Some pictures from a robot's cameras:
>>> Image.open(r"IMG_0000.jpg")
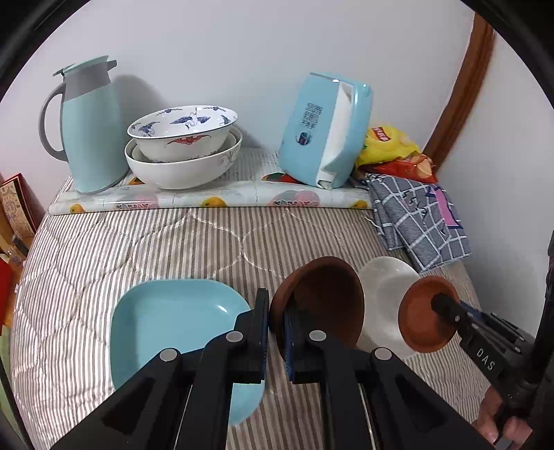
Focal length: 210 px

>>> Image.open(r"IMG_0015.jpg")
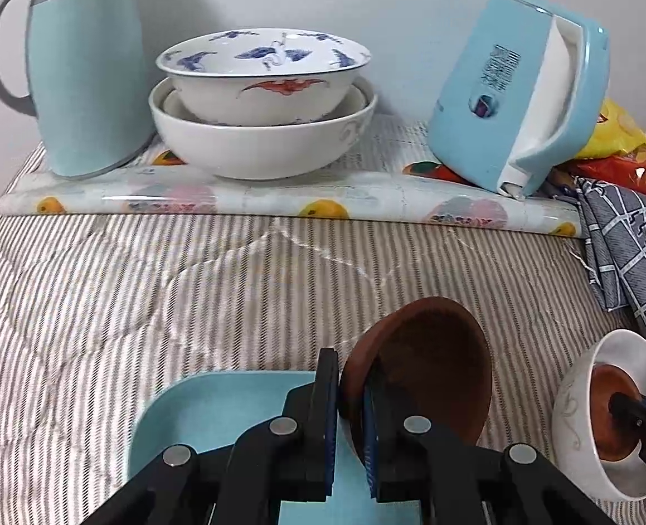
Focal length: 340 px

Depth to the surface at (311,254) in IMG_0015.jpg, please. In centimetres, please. Approximately 25.4 centimeters.
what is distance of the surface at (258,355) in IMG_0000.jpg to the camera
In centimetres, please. Approximately 7.0 centimeters.
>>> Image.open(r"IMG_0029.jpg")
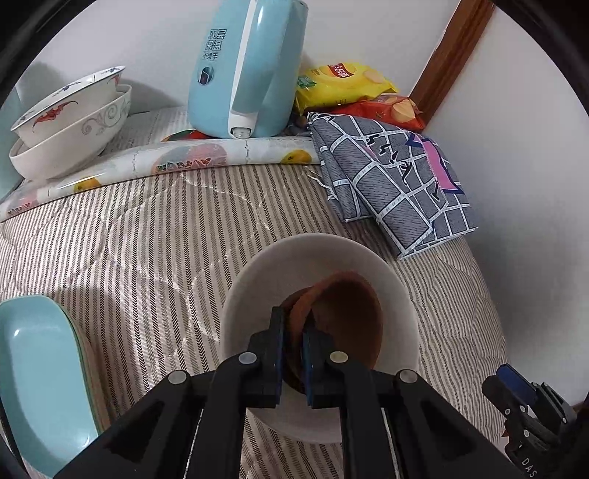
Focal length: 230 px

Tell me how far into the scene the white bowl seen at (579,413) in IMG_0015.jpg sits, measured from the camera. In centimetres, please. Approximately 14.0 centimeters.
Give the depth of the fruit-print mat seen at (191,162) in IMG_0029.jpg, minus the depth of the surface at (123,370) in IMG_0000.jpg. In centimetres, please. 7.1 centimeters.
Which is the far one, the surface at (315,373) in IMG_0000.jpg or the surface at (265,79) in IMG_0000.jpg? The surface at (265,79) in IMG_0000.jpg.
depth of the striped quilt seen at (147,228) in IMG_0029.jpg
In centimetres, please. Approximately 17.4 centimeters.
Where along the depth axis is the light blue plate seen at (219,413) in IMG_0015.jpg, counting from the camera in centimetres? Approximately 16.0 centimeters.
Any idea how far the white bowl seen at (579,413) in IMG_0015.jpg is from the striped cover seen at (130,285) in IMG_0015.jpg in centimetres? Approximately 30.3 centimeters.
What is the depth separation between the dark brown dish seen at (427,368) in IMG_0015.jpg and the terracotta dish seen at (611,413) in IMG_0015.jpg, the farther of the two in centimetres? Approximately 3.2 centimeters.
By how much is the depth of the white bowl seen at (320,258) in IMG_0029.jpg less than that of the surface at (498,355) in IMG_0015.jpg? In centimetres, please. 7.2 centimeters.
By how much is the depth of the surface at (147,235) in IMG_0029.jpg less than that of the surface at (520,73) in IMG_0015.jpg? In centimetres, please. 5.7 centimeters.
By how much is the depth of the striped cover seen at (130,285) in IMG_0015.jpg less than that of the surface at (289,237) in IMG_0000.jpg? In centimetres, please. 8.3 centimeters.
